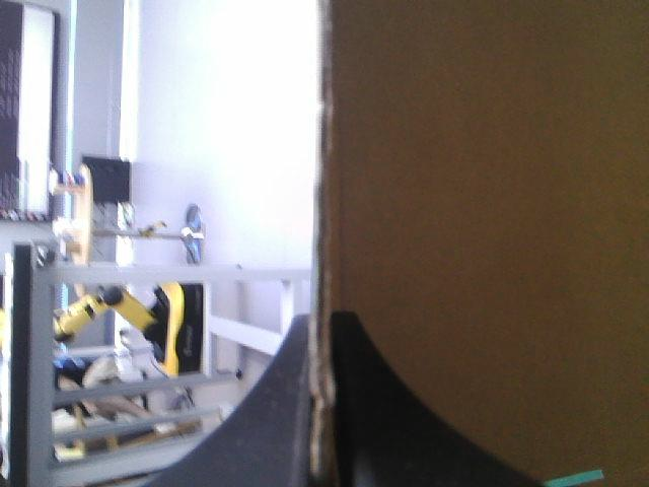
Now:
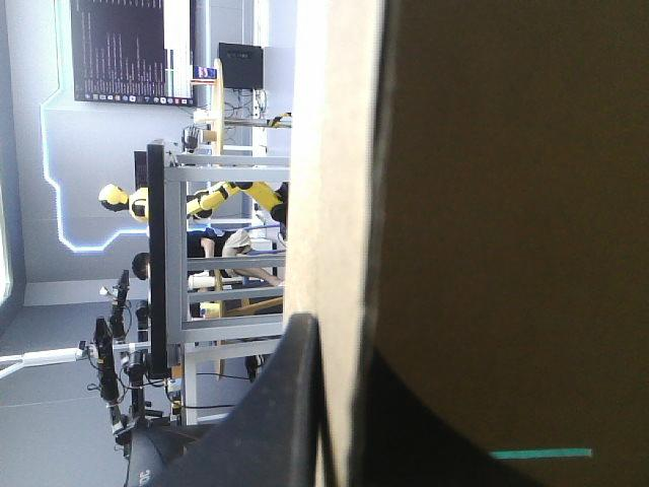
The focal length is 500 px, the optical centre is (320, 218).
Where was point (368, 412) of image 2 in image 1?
on the gripper
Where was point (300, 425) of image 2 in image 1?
on the gripper
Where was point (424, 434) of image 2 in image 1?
on the gripper
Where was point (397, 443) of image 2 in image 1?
on the gripper
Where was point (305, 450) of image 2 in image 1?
on the gripper
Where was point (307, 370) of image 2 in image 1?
on the gripper
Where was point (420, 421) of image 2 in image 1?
on the gripper
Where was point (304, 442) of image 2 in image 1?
on the gripper
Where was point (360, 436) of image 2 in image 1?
on the gripper
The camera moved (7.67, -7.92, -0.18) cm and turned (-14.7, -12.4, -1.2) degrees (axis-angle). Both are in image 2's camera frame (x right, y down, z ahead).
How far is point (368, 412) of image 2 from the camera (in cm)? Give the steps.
In image 1: it moves with the camera, so can't triangulate
Depth ≈ 7.6 cm
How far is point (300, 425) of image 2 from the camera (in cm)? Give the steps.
In image 1: it moves with the camera, so can't triangulate
Depth ≈ 7.3 cm
